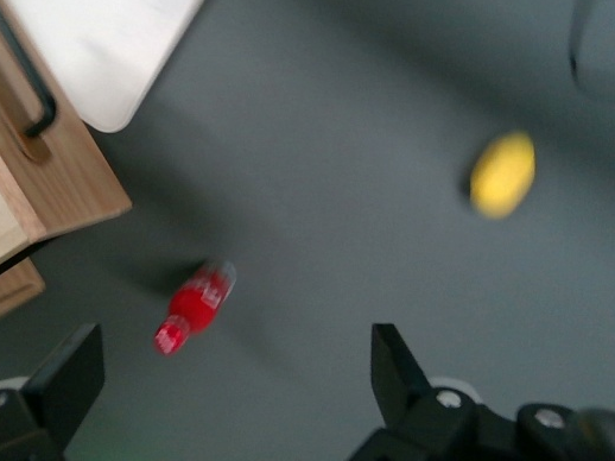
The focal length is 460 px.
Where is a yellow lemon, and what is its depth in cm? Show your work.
Position in the image: (505, 170)
Opposite edges: (480, 157), (528, 189)
Size in pixels = √((528 - 480)² + (189 - 157)²) = 58 px
Actual size ≈ 6.4 cm
Distance = focal length · actual size / size in pixels = 460 · 6.4 / 58 = 50.8 cm
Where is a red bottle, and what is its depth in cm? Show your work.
Position in the image: (196, 303)
Opposite edges: (174, 294), (212, 319)
Size in pixels = √((212 - 174)² + (319 - 294)²) = 45 px
Actual size ≈ 5.3 cm
Distance = focal length · actual size / size in pixels = 460 · 5.3 / 45 = 54.2 cm
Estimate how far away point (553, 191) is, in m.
0.557
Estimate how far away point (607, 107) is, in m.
0.540
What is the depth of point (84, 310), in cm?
65.4
